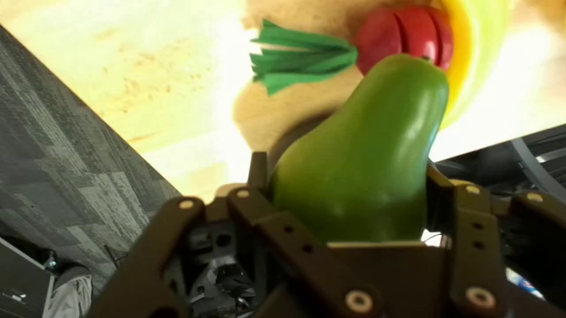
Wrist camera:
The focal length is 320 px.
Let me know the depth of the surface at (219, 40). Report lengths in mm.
205 mm

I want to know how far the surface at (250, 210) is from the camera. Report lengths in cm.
10.6 cm

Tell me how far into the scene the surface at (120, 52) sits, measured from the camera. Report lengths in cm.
20.1 cm

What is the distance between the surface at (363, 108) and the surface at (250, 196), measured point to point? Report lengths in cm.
5.6 cm

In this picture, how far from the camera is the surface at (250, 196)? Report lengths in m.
0.115 m

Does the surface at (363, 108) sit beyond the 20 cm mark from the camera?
no

